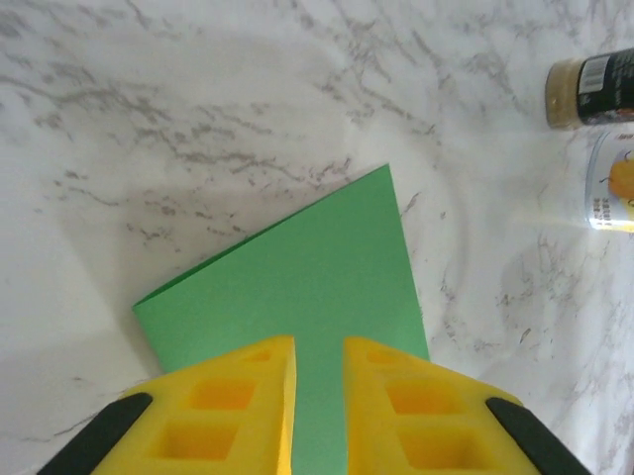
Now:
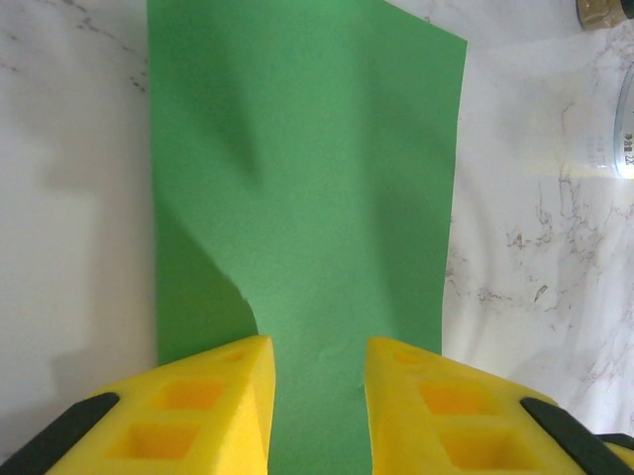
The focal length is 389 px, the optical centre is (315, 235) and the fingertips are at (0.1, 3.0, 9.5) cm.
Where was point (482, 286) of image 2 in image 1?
[477, 339]
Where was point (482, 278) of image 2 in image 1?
[477, 333]
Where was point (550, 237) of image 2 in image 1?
[531, 290]
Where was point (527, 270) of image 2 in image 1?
[513, 320]
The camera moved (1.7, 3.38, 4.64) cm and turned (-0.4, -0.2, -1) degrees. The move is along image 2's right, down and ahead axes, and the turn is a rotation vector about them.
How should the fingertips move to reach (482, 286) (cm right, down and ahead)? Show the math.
In image 1: (477, 339)
Lens distortion: small
Without the rotation = (477, 339) rotated by (0.4, 0.2, 1) degrees = (476, 339)
Disparity in y = 339 - 286 = 53 px
Pixels from centre = 339 - 235 = 104 px
Depth = (focal length * move down - pixels from centre * move ahead) / disparity = (389 * 3.38 - 104 * 4.64) / 53 = (1314.82 - 482.56) / 53 = 832.26 / 53 = 15.7 cm
Right of the camera = (x - centre x) * depth / focal length = (482 - 315) * 15.7 / 389 = 6.7 cm
Down from the camera = (y - centre y) * depth / focal length = (286 - 235) * 15.7 / 389 = 2.1 cm
Offset = (right, down, depth) - fingertips = (6.7, 2.1, 15.7) - (0.1, 3.0, 9.5) = (6.6, -0.9, 6.2) cm
Between the fingers? no
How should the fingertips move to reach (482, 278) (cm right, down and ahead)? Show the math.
In image 1: (477, 333)
Lens distortion: small
Without the rotation = (477, 333) rotated by (0.4, 0.2, 1) degrees = (477, 333)
Disparity in y = 333 - 278 = 55 px
Pixels from centre = 333 - 235 = 98 px
Depth = (focal length * move down - pixels from centre * move ahead) / disparity = (389 * 3.38 - 98 * 4.64) / 55 = (1314.82 - 454.72) / 55 = 860.1 / 55 = 15.6 cm
Right of the camera = (x - centre x) * depth / focal length = (482 - 315) * 15.6 / 389 = 6.7 cm
Down from the camera = (y - centre y) * depth / focal length = (278 - 235) * 15.6 / 389 = 1.7 cm
Offset = (right, down, depth) - fingertips = (6.7, 1.7, 15.6) - (0.1, 3.0, 9.5) = (6.6, -1.3, 6.1) cm
Between the fingers? no
